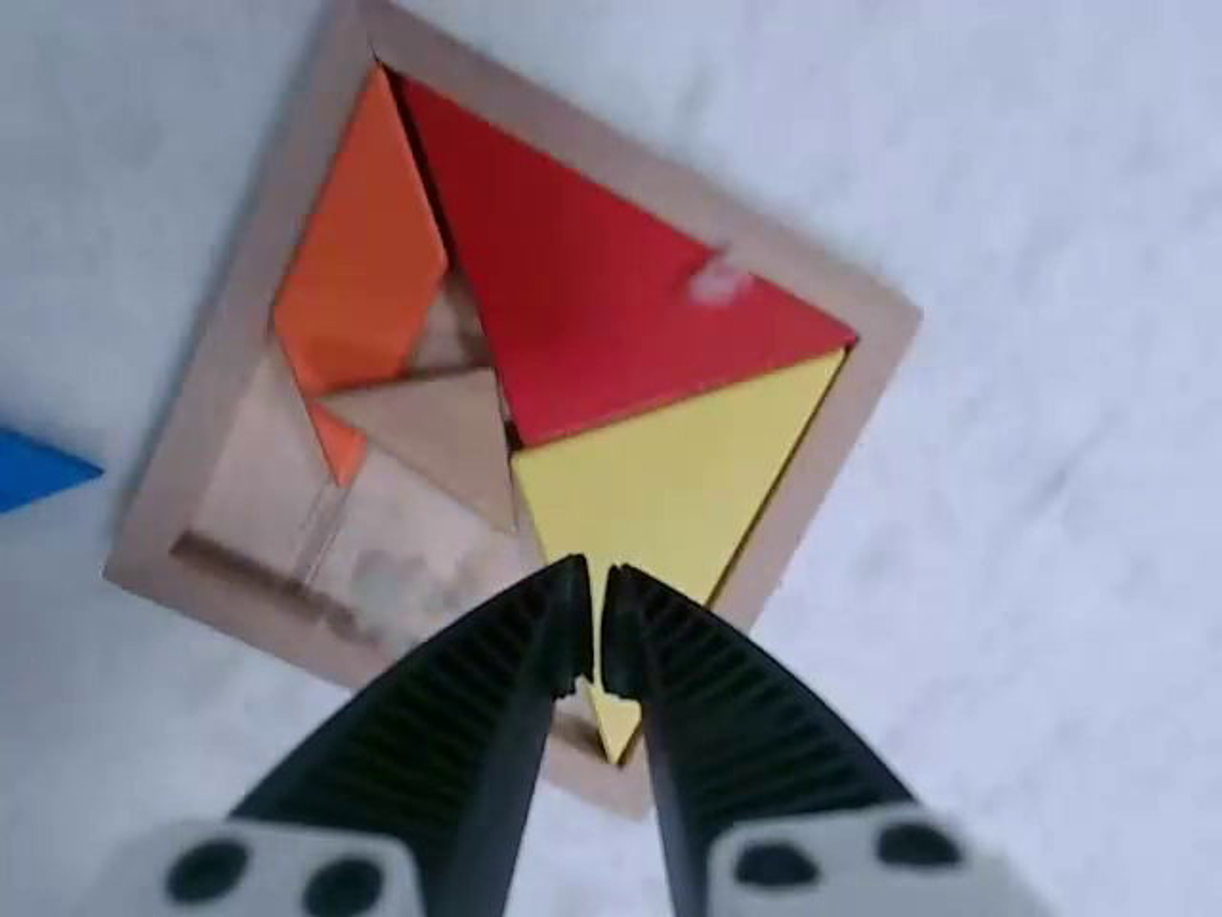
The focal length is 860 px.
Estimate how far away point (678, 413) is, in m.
0.164
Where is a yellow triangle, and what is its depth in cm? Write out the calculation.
Location: (659, 491)
Edge pixels: (676, 403), (727, 563)
Size in the image = √((727 - 676)² + (563 - 403)²) = 168 px
Real size ≈ 3.4 cm
Distance = focal length × real size / size in the image = 860 × 3.4 / 168 = 17.4 cm
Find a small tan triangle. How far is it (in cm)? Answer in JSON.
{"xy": [440, 425], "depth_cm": 16.2}
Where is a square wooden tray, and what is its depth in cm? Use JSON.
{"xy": [163, 562], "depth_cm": 16.5}
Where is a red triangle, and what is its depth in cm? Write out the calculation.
Location: (600, 339)
Edge pixels: (512, 413), (630, 205)
Size in the image = √((630 - 512)² + (413 - 205)²) = 239 px
Real size ≈ 4.4 cm
Distance = focal length × real size / size in the image = 860 × 4.4 / 239 = 15.8 cm
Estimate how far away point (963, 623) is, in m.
0.186
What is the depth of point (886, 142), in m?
0.161
